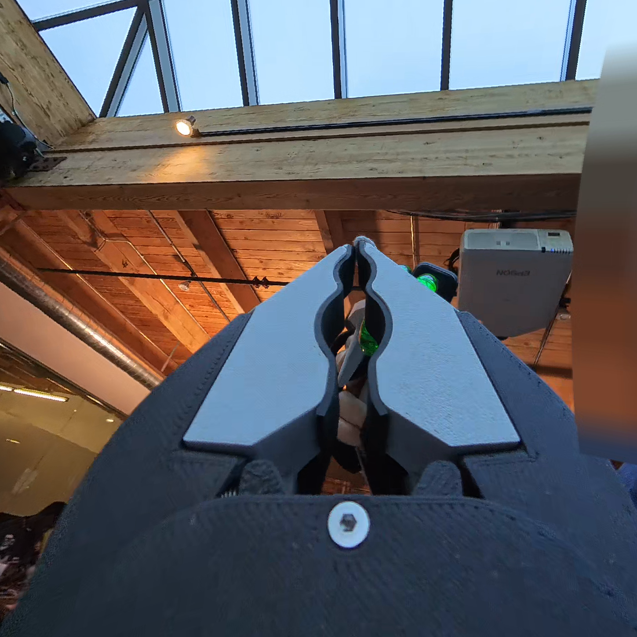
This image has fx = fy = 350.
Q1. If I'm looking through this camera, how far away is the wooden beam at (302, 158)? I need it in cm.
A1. 211.0 cm

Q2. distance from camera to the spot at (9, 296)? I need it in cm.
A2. 433.1 cm

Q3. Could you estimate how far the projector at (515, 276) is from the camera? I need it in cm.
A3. 169.0 cm

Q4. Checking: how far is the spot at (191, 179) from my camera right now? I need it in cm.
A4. 226.0 cm

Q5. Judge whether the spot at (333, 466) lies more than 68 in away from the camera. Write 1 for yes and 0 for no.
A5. 1

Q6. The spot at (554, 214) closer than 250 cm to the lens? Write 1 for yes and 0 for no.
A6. 1

